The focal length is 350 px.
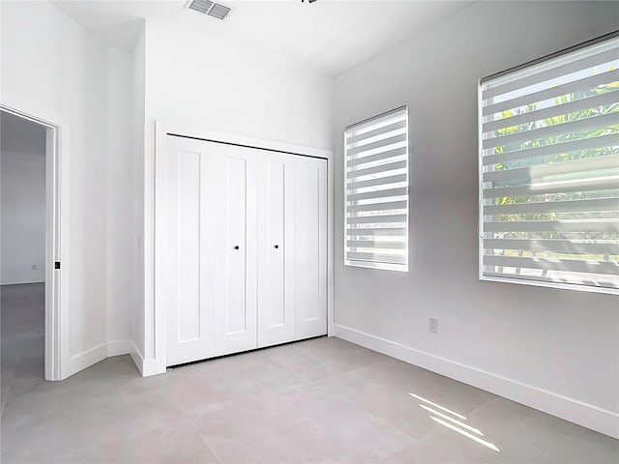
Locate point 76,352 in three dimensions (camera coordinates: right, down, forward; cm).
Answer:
(-197, 102, 298)

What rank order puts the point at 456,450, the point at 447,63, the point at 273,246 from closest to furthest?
1. the point at 456,450
2. the point at 447,63
3. the point at 273,246

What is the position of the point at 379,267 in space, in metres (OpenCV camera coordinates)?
(0.69, 0.35, 3.45)

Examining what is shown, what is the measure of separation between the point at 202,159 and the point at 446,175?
2.11 m

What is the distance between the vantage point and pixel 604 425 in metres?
2.02

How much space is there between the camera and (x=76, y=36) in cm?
302

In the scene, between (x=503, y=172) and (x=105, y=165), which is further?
(x=105, y=165)

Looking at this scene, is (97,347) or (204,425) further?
(97,347)

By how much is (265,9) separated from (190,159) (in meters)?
1.38

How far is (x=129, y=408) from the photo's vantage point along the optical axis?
2293mm

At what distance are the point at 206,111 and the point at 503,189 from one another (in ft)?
8.40

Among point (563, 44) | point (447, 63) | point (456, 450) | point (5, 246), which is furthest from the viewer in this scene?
point (5, 246)

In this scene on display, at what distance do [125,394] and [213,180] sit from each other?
6.04 feet

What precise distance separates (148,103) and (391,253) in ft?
8.18

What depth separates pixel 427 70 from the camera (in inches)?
119

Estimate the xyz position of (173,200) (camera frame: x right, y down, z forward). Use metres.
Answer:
(-1.17, -0.27, 3.03)

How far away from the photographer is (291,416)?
2205 mm

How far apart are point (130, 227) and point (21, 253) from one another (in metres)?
6.99

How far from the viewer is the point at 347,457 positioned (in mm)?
1786

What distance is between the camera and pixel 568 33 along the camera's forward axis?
7.21 feet

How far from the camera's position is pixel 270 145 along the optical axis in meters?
3.57

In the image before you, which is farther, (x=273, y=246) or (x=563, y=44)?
(x=273, y=246)

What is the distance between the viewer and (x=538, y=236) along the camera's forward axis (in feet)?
7.68
